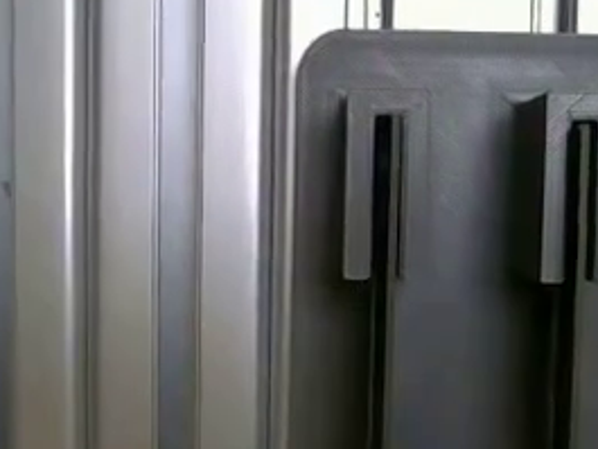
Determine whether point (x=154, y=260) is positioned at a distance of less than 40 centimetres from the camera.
Yes
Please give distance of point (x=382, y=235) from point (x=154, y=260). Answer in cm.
Roughly 5.2 centimetres in a straight line.
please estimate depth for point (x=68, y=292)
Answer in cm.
19.2 centimetres, roughly.
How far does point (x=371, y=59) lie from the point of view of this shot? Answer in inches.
Somewhere near 7.3 inches.
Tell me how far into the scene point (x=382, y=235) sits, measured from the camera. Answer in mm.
I'd say 171 millimetres.
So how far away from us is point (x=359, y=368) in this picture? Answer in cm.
Estimated at 18.7 centimetres.
